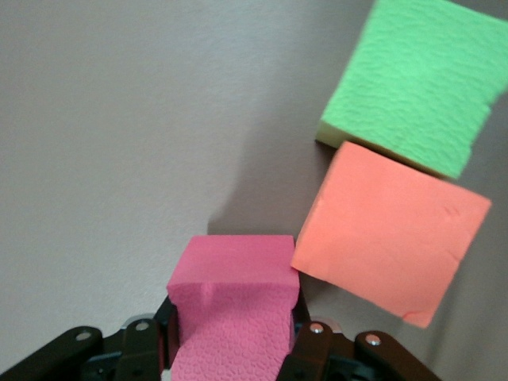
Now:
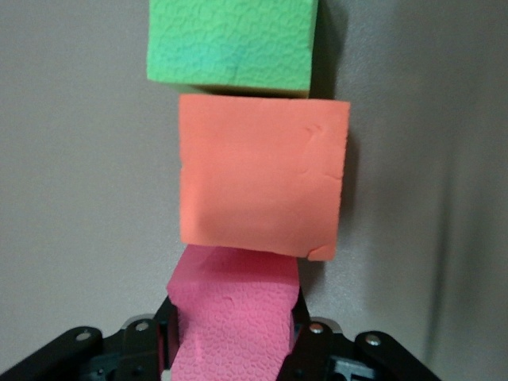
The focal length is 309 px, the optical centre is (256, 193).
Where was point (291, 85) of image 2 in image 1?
[443, 169]
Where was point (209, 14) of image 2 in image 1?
[399, 89]
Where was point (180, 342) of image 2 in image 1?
moved
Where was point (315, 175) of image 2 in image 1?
[437, 250]
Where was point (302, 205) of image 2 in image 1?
[416, 271]
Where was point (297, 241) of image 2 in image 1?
[399, 301]
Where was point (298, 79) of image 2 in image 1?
[451, 167]
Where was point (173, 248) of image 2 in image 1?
hidden
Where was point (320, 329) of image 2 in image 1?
on the gripper
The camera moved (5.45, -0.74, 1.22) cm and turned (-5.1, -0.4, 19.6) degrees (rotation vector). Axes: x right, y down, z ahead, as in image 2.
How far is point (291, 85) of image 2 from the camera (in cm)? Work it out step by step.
In image 1: (443, 169)
Lens distortion: small
Corrected for the turn = (443, 169) rotated by (5.1, 0.4, -19.6) degrees = (426, 78)
Shift in x = 426 − 291 = 135 px
Pixels from centre = 426 − 256 = 170 px
Depth = (focal length × move right − pixels from centre × move ahead) ÷ shift = (309 × 5.45 − 170 × 1.22) ÷ 135 = (1684.05 − 207.4) ÷ 135 = 1476.65 ÷ 135 = 10.9 cm
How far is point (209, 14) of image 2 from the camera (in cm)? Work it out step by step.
In image 1: (399, 89)
Lens distortion: small
Corrected for the turn = (399, 89) rotated by (5.1, 0.4, -19.6) degrees = (358, 13)
Shift in x = 358 − 209 = 149 px
Pixels from centre = 358 − 256 = 102 px
Depth = (focal length × move right − pixels from centre × move ahead) ÷ shift = (309 × 5.45 − 102 × 1.22) ÷ 149 = (1684.05 − 124.44) ÷ 149 = 1559.61 ÷ 149 = 10.5 cm
